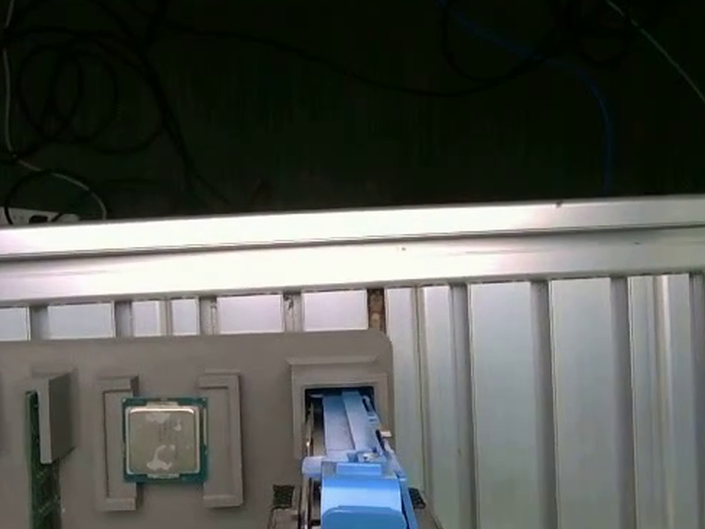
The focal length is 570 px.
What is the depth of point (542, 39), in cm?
112.1
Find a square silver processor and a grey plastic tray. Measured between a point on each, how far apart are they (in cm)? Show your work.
Square silver processor: at (163, 441), depth ≈ 25.0 cm
Grey plastic tray: at (247, 370), depth ≈ 26.2 cm
Gap in the image plane ≈ 4.6 cm
Depth gap = 26.2 - 25.0 = 1.2 cm
Total distance = √(gap in the image plane² + depth gap²) = √(4.6² + 1.2²) = 4.8 cm
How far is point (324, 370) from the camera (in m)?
0.240
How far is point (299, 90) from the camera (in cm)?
110.0
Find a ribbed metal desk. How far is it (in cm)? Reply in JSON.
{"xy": [580, 370], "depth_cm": 27.8}
